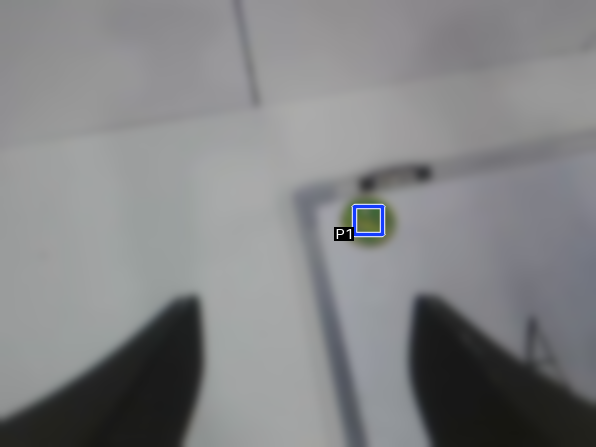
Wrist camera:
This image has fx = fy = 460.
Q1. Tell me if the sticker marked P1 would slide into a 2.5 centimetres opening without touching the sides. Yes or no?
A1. no

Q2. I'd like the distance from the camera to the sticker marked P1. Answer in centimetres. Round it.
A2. Around 45 centimetres.

